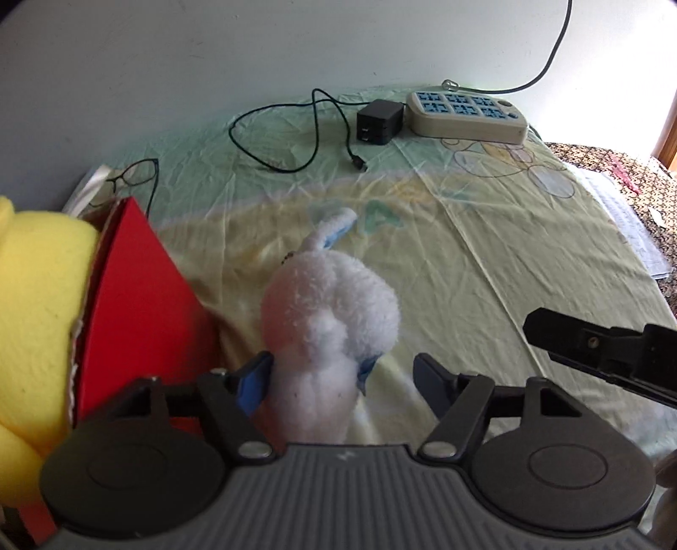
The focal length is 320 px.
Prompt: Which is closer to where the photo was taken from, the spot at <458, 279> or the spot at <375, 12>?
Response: the spot at <458, 279>

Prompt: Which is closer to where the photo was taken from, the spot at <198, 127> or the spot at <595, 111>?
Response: the spot at <198, 127>

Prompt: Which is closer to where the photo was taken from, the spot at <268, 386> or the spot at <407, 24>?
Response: the spot at <268, 386>

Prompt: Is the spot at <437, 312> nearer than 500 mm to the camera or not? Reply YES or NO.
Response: YES

